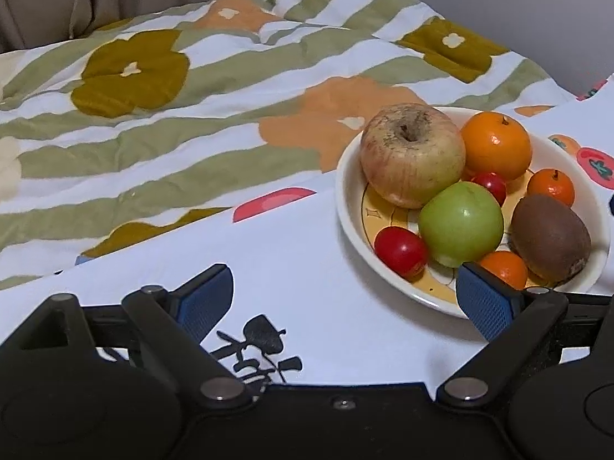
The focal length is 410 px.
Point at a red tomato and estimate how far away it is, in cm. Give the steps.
Pixel: (400, 247)
Edges: (381, 230), (420, 269)
Size in pixels = √((420 − 381)² + (269 − 230)²) = 55 px
Actual size ≈ 3.4 cm
Depth = focal length × actual size / size in pixels = 410 × 3.4 / 55 = 25.3 cm
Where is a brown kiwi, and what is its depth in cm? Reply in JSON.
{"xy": [548, 235], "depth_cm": 23.7}
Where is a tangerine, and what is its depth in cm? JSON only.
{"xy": [496, 139], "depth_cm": 29.1}
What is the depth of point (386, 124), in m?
0.272
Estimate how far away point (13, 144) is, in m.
0.578
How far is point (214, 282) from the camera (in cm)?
12.8
